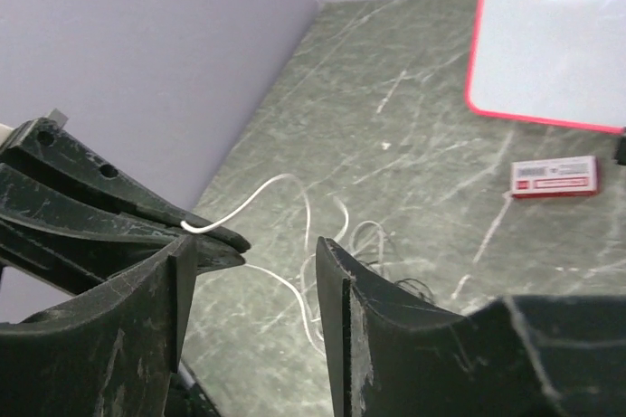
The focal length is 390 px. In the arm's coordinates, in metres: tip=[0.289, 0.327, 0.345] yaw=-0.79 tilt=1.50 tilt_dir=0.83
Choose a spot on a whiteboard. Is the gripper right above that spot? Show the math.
Whiteboard: at (558, 64)
Where the gripper would land: (477, 381)
Gap right in the image ≈ 0.171 m
Gap up in the image ≈ 0.265 m
Image right, in the arm's axes = (cos(yaw), sin(yaw)) = (cos(-0.79), sin(-0.79)) = (0.704, -0.710)
Image up, in the arm's axes = (-sin(yaw), cos(yaw)) = (0.710, 0.704)
Move = gap right × image right + gap up × image up = 0.171 × (0.704, -0.710) + 0.265 × (0.710, 0.704) = (0.309, 0.065) m
New position = tip + move = (0.289, 0.327) + (0.309, 0.065) = (0.598, 0.392) m
Distance to move = √(0.309² + 0.065²) = 0.316 m
Lined up (within 0.02 m)? 0.316 ≥ 0.02, so no
